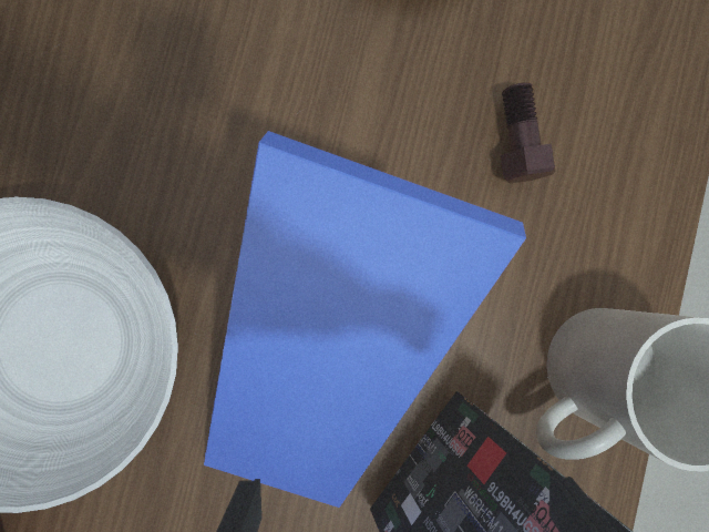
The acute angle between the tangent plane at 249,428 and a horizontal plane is 42°.
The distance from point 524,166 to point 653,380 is 17.6 centimeters.
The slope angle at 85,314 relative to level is 0°.
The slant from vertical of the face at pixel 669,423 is 0°.
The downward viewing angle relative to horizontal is 86°.
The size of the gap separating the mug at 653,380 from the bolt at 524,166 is 9.6 centimeters.
